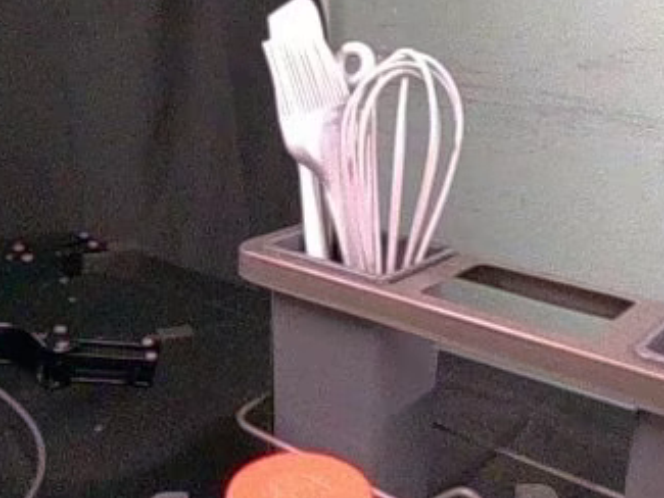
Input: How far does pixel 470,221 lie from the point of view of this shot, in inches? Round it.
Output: approximately 36in
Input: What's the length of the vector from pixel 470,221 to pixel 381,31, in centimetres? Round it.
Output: approximately 24cm
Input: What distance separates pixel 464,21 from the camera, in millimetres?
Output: approximately 861mm
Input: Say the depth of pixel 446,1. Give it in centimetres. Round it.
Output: approximately 87cm
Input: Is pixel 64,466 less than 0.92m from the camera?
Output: yes
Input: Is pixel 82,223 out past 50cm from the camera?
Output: yes
